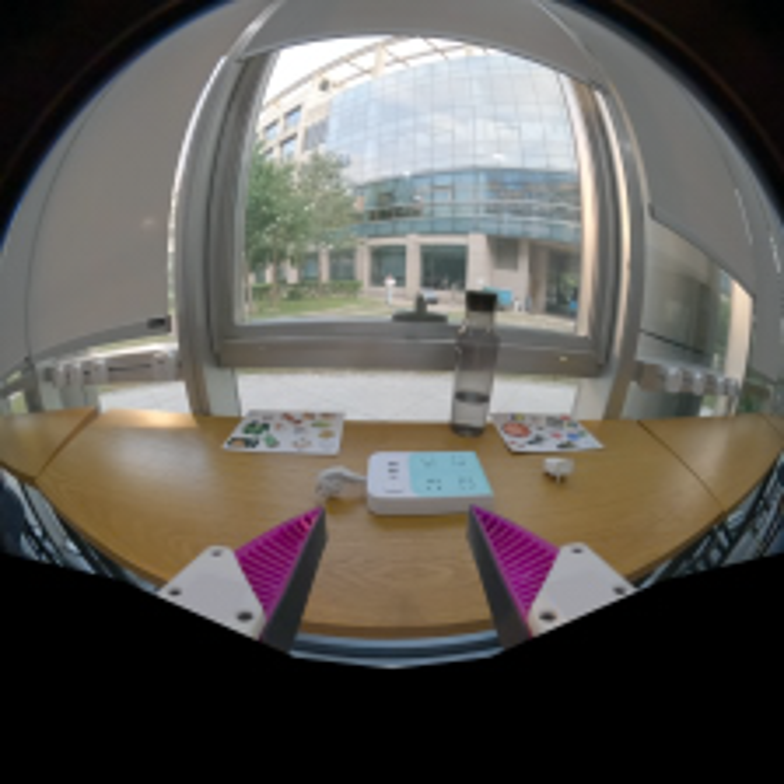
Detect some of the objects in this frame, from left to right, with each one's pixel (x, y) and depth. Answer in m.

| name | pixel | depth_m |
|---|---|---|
| colorful sticker sheet | [288, 432] | 0.535 |
| white power strip | [397, 481] | 0.373 |
| clear water bottle | [477, 344] | 0.477 |
| colorful sticker sheet | [523, 432] | 0.549 |

